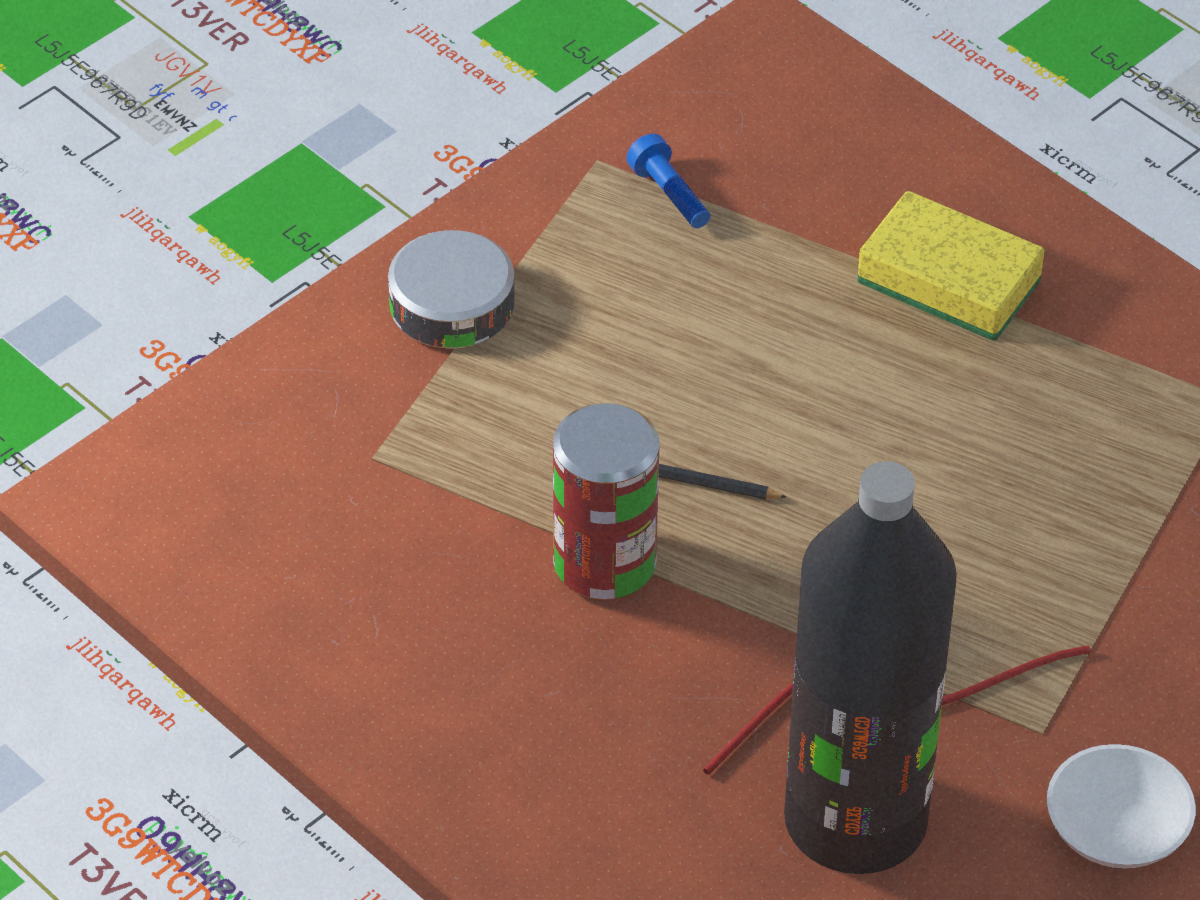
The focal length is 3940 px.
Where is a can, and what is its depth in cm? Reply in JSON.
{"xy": [605, 500], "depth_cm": 243.3}
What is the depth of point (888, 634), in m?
2.201
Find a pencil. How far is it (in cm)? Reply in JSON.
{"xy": [718, 482], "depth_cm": 256.6}
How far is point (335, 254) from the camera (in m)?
3.940
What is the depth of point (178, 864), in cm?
344.8
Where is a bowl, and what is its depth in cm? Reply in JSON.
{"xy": [1120, 805], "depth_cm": 240.4}
